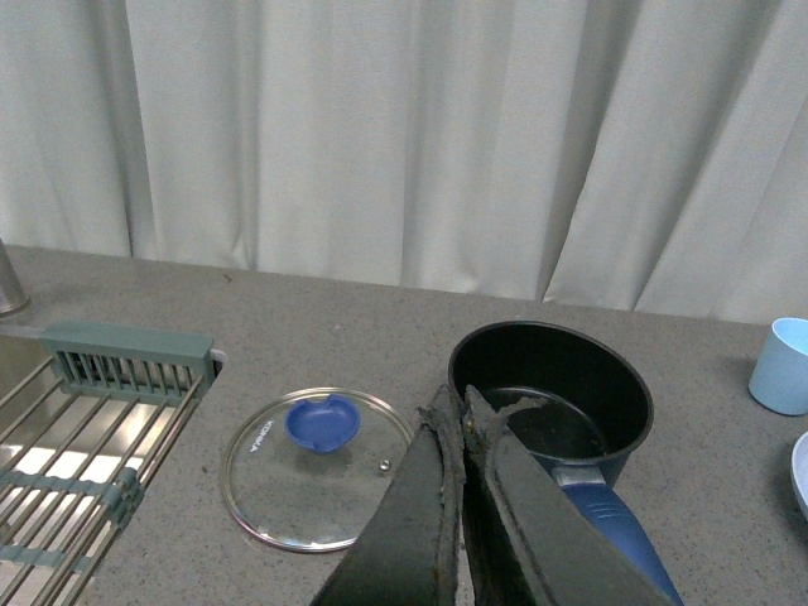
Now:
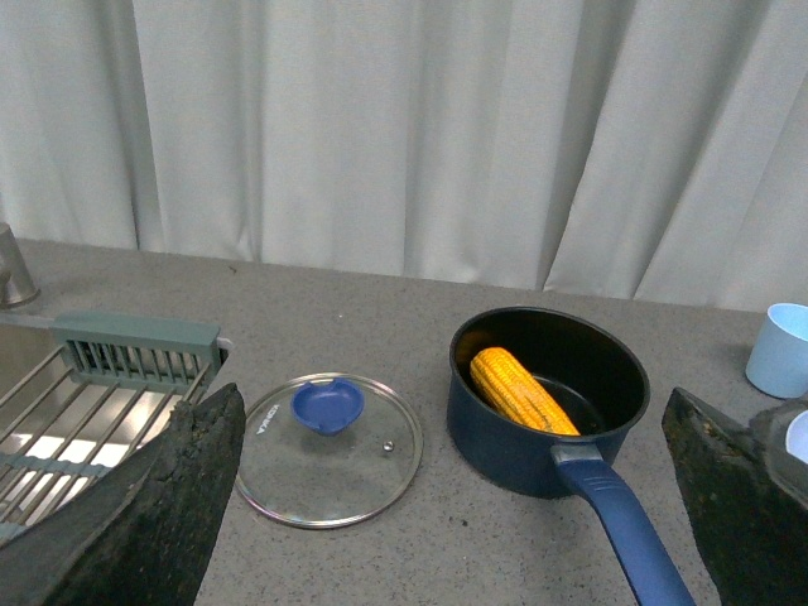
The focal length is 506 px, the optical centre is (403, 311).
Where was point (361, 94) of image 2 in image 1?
[359, 101]
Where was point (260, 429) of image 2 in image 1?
[253, 447]
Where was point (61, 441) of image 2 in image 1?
[51, 453]
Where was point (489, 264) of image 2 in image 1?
[488, 274]
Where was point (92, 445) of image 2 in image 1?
[83, 457]
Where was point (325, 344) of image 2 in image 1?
[321, 356]
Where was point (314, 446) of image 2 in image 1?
[309, 464]
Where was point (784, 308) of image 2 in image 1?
[788, 323]
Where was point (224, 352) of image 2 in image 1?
[217, 364]
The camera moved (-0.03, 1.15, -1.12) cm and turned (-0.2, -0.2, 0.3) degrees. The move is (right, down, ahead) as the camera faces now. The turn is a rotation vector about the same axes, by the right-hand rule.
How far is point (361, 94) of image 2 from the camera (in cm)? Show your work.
Same point in image 1: (359, 101)
Lens distortion: small
Corrected for the turn = (359, 101) rotated by (0.2, 0.2, -0.3) degrees = (360, 99)
Disparity in y = 99 − 94 = 5 px, too small to triangulate
Estimated depth ≈ 58.1 cm
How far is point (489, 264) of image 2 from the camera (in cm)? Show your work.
Same point in image 1: (488, 274)
Lens distortion: small
Corrected for the turn = (488, 274) rotated by (0.2, 0.2, -0.3) degrees = (490, 272)
Disparity in y = 272 − 264 = 8 px, too small to triangulate
Estimated depth ≈ 69.3 cm
